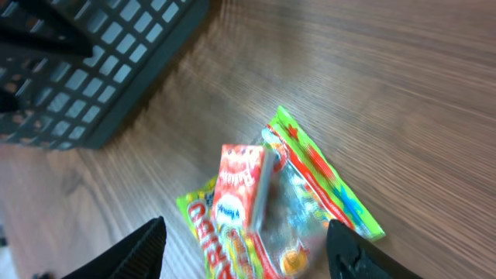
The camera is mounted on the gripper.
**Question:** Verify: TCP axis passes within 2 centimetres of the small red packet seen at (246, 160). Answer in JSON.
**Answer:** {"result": false}

